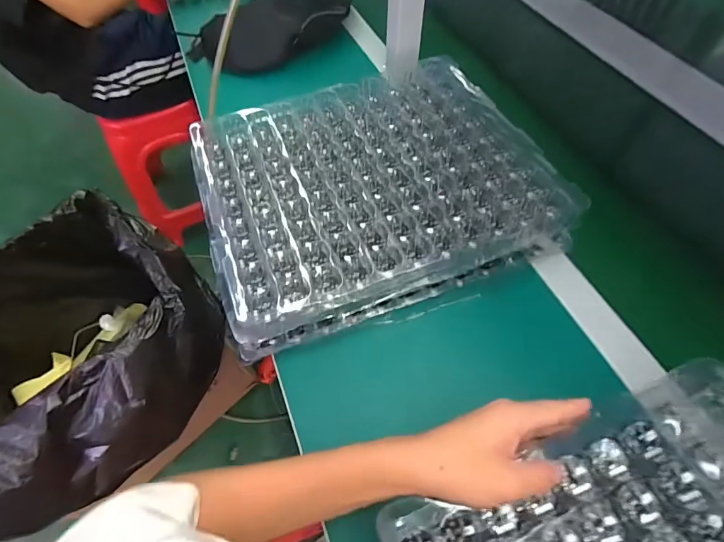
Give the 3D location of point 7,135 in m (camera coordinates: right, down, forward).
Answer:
(-1.457, -0.559, 1.488)

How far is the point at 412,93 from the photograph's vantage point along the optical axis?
1.704ft

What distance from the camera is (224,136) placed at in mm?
481

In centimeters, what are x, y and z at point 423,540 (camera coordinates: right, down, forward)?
(4.2, 18.9, 29.7)

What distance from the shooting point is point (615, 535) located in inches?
11.88

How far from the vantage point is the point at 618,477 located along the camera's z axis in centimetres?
31.9

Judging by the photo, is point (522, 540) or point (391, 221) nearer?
point (522, 540)

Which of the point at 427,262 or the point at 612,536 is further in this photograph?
the point at 427,262

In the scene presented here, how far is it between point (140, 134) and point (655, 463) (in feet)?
3.71

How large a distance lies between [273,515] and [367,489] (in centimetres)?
6.6

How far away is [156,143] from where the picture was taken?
1001mm

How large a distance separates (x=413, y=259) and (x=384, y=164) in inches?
5.23

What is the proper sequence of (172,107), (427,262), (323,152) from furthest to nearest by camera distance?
(172,107)
(323,152)
(427,262)

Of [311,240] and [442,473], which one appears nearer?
[442,473]

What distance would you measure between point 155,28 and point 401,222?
831 mm

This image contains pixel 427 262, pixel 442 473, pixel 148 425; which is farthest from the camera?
pixel 148 425

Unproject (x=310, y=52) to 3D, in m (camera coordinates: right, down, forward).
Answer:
(-0.088, -0.368, 0.640)

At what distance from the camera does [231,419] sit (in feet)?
3.37

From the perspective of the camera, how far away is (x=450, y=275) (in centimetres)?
40.3

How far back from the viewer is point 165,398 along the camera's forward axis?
2.046 ft

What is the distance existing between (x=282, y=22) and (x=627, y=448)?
27.49 inches

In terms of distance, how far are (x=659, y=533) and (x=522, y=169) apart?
32.9cm

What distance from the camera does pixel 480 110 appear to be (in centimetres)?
49.1
